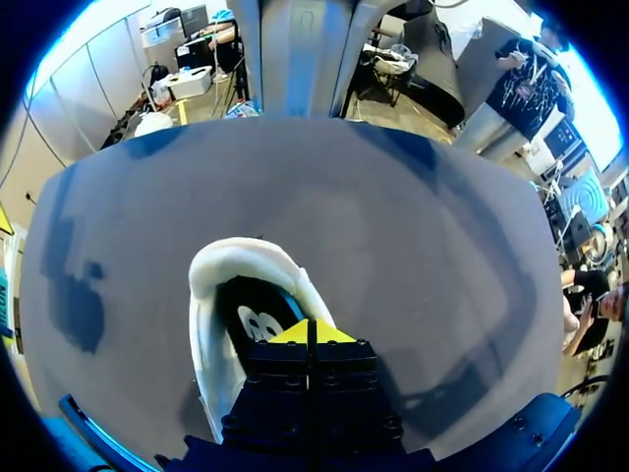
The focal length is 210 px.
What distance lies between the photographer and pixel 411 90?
1.830m

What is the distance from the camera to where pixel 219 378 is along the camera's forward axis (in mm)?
96

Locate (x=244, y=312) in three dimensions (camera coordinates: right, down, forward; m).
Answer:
(-0.040, 0.041, 0.111)

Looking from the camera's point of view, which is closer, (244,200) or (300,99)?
(244,200)

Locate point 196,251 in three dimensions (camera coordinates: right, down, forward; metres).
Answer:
(-0.125, 0.011, 0.197)

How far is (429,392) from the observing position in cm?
16.4

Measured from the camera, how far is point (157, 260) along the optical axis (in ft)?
0.612

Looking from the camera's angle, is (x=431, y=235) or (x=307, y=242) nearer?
(x=307, y=242)

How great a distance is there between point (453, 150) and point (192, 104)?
6.878 ft

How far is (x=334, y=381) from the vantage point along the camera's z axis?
0.213ft

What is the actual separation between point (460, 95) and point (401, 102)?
70.1 centimetres

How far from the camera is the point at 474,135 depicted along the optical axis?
0.890m

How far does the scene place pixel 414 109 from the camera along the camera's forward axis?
173.6 cm

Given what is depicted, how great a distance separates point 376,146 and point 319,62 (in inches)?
14.39

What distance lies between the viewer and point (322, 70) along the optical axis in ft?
1.425

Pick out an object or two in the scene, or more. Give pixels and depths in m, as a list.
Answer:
- padded heel collar (241,262): 0.087 m
- black insole (256,324): 0.113 m

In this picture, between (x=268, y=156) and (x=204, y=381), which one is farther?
(x=268, y=156)

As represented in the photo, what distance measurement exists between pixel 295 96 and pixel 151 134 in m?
0.410
